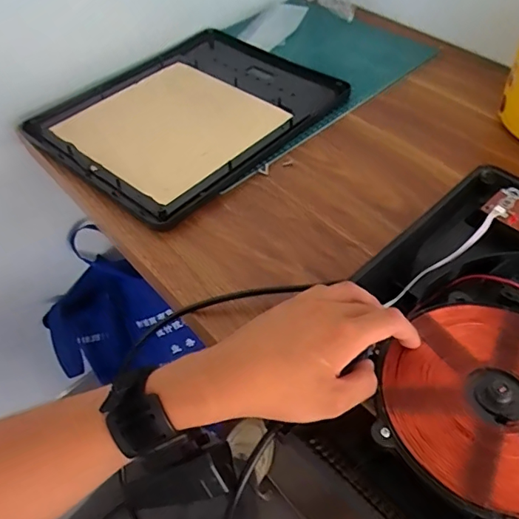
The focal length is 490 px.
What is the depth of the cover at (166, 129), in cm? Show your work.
Opposite edges: (21, 131), (349, 87)
True size ≈ 43.6 cm
Size in pixels = √((349 − 21)² + (131 − 87)²) = 331 px
Depth = focal length × true size / size in pixels = 490 × 43.6 / 331 = 64.5 cm
